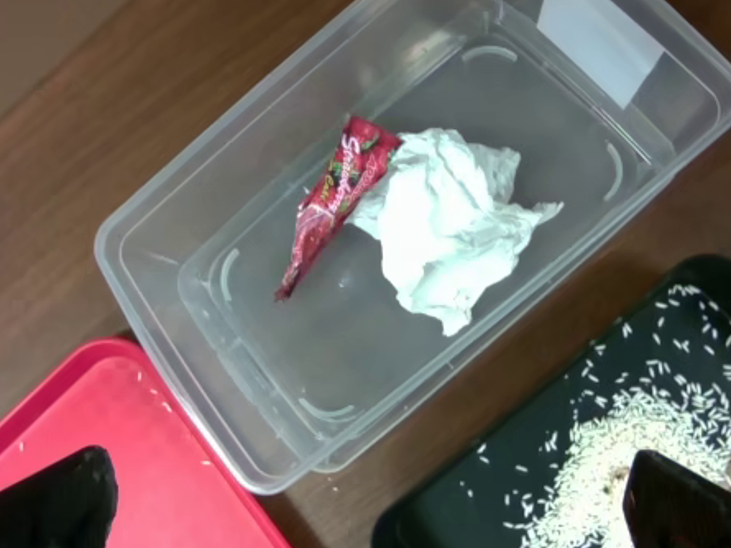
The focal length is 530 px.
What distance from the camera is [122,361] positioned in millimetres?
401

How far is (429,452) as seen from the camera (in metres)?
0.350

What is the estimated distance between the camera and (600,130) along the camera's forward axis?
1.187 feet

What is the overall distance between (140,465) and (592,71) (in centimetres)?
41.3

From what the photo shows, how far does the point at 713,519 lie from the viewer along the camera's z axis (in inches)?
2.78

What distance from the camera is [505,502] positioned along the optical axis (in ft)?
1.097

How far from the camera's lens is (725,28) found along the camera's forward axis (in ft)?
1.193

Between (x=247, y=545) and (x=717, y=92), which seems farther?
(x=247, y=545)

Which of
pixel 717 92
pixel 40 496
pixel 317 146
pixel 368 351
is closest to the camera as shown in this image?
pixel 40 496

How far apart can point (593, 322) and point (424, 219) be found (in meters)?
0.131

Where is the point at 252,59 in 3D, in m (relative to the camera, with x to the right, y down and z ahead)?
(-0.092, -0.174, 0.434)

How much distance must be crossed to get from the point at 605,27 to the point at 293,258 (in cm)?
23.8

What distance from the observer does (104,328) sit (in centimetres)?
41.5

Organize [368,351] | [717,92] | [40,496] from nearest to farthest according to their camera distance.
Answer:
[40,496] → [717,92] → [368,351]

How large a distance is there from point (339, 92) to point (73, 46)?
27.7cm

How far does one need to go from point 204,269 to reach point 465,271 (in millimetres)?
192

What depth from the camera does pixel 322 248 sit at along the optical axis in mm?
371

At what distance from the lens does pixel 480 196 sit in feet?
1.089

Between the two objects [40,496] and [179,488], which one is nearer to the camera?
[40,496]

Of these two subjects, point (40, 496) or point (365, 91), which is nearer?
point (40, 496)

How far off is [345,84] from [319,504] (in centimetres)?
28.3

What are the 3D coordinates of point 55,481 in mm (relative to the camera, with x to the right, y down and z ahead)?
(-46, 31, 78)

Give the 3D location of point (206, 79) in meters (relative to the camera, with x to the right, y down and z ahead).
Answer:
(-0.131, -0.160, 0.440)
